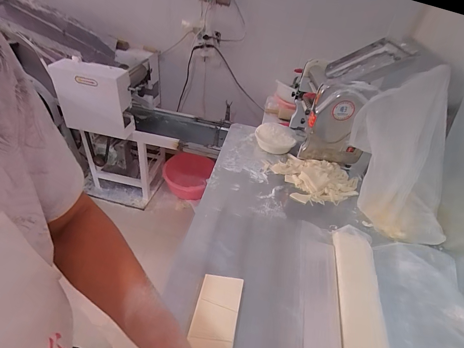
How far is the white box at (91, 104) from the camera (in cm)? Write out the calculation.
Opposite edges: (57, 96), (132, 96)
True size ~ 39.3 cm
Apparent size = 132 - 57 = 75 px
Focal length ~ 270 px
Depth = focal length * true size / apparent size = 270 * 39.3 / 75 = 141.5 cm
